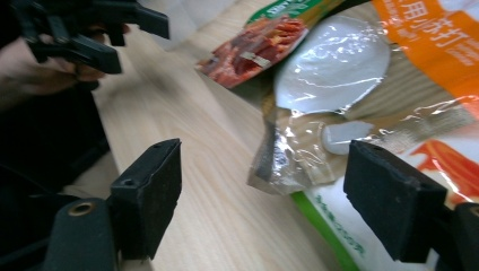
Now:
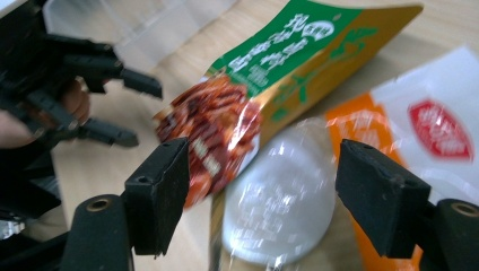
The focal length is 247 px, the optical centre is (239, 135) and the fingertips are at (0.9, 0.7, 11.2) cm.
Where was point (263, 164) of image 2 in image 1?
[313, 43]
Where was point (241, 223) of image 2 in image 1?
[297, 84]
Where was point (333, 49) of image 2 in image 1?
out of view
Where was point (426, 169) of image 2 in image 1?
out of view
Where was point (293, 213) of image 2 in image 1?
[352, 58]
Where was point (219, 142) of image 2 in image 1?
[266, 46]
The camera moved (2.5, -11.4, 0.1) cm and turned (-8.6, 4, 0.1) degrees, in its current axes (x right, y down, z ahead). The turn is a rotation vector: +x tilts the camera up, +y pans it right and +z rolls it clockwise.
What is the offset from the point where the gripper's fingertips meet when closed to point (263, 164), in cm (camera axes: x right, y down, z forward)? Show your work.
In image 1: (313, 43)
Lens distortion: small
With the camera's turn undone = (313, 43) rotated by (8.6, -4, -0.1) degrees = (299, 0)
Parallax in y = 0 − 164 = -164 px
Pixels from centre = 0 − 135 = -135 px
Depth = (focal length × move down − pixels from centre × move ahead) / parallax = (247 × (-11.4) − (-135) × 0.1) / (-164) = (-2815.8 − (-13.5)) / (-164) = -2802.3 / (-164) = 17.1 cm
Right of the camera = (x − centre x) × depth / focal length = (263 − 239) × 17.1 / 247 = 1.7 cm
Down from the camera = (y − centre y) × depth / focal length = (164 − 135) × 17.1 / 247 = 2.0 cm
Offset = (right, down, depth) − fingertips = (1.7, 2.0, 17.1) − (0.9, 0.7, 11.2) = (0.8, 1.3, 5.9) cm
Between the fingers? no
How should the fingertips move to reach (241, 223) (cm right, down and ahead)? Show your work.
In image 1: (297, 84)
Lens distortion: small
With the camera's turn undone = (297, 84) rotated by (8.6, -4, -0.1) degrees = (281, 45)
Parallax in y = 45 − 223 = -178 px
Pixels from centre = 45 − 135 = -90 px
Depth = (focal length × move down − pixels from centre × move ahead) / parallax = (247 × (-11.4) − (-90) × 0.1) / (-178) = (-2815.8 − (-9)) / (-178) = -2806.8 / (-178) = 15.8 cm
Right of the camera = (x − centre x) × depth / focal length = (241 − 239) × 15.8 / 247 = 0.1 cm
Down from the camera = (y − centre y) × depth / focal length = (223 − 135) × 15.8 / 247 = 5.6 cm
Offset = (right, down, depth) − fingertips = (0.1, 5.6, 15.8) − (0.9, 0.7, 11.2) = (-0.8, 4.9, 4.6) cm
Between the fingers? no
